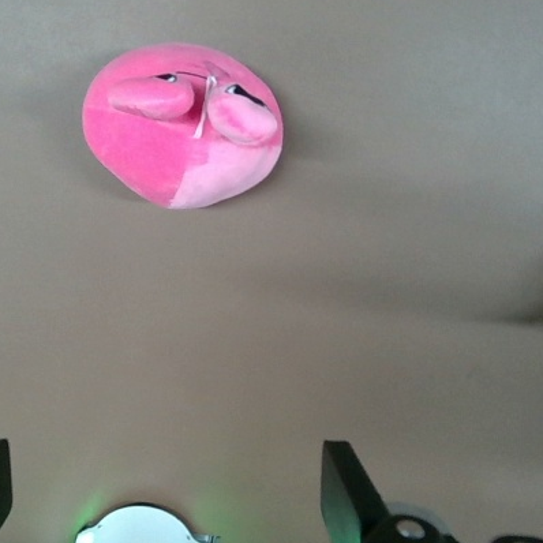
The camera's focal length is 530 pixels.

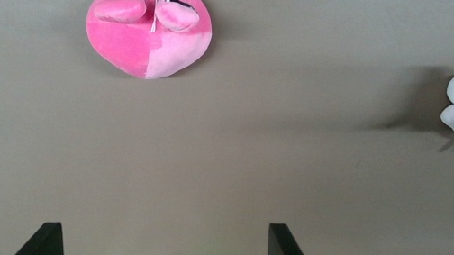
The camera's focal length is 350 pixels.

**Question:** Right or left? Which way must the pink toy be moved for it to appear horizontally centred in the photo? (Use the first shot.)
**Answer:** right

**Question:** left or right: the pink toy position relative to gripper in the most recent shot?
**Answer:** left

